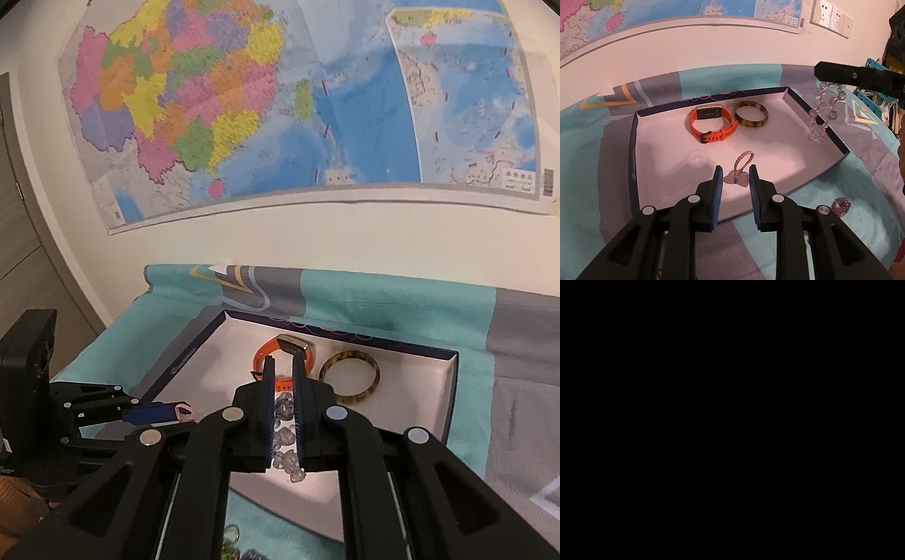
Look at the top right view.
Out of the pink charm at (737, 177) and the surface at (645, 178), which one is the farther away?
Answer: The surface at (645, 178) is deeper.
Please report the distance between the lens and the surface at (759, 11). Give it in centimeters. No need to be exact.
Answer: Maybe 23 centimeters.
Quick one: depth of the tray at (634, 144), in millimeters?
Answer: 175 millimeters.
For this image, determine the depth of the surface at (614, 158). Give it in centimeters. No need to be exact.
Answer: The depth is 18 centimeters.
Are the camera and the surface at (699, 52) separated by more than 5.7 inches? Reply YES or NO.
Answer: YES
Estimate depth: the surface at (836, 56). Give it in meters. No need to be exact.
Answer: Depth: 0.41 meters.
